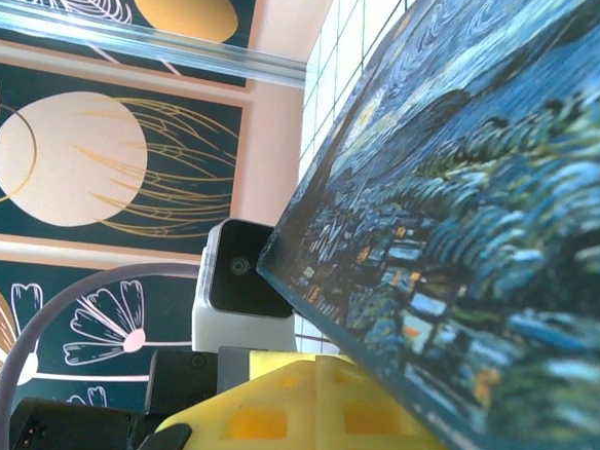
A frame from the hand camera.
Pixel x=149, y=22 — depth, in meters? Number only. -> 0.76
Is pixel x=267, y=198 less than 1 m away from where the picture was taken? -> yes
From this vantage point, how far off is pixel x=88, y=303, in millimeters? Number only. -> 681
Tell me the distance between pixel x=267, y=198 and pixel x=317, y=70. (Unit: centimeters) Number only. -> 25
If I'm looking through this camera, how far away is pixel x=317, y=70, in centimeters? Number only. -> 67
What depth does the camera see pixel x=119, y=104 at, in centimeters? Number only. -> 77
